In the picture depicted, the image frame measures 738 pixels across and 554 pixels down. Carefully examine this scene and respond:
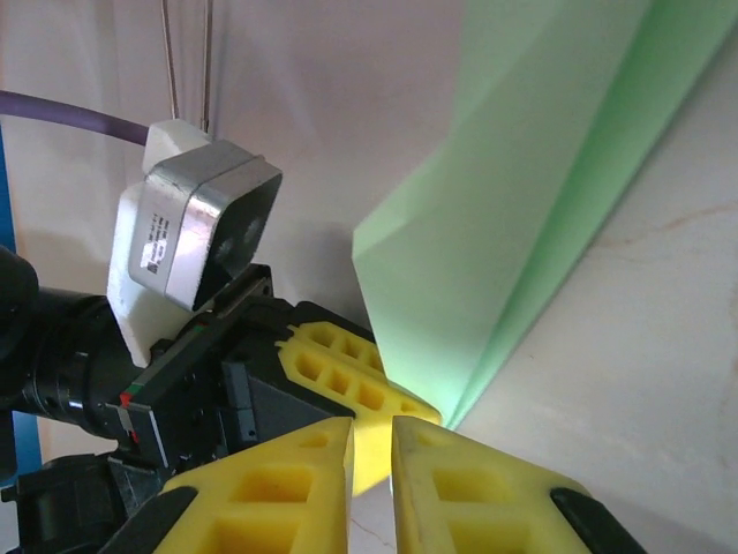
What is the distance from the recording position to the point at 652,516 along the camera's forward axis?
116 mm

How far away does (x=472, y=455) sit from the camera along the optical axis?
0.073 meters

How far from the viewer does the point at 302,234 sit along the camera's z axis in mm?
243

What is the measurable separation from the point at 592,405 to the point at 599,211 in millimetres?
54

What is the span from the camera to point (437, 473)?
0.070 metres

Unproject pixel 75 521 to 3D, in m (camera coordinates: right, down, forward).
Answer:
(-0.229, 0.191, 0.352)

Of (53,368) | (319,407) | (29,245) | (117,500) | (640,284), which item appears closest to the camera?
(640,284)

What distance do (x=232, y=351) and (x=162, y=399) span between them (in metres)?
0.031

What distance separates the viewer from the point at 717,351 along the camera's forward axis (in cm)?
10.1

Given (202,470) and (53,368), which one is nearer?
(202,470)

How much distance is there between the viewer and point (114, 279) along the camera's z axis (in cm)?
13.7

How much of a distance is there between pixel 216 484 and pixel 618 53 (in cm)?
12.7

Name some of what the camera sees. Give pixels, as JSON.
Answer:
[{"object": "paper", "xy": [519, 208]}]

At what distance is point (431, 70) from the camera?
0.160m

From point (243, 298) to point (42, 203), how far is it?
1.837 feet

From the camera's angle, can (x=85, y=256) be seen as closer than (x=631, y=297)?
No

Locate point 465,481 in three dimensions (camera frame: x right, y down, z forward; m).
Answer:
(0.016, 0.033, 0.072)

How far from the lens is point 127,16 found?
1.648 ft
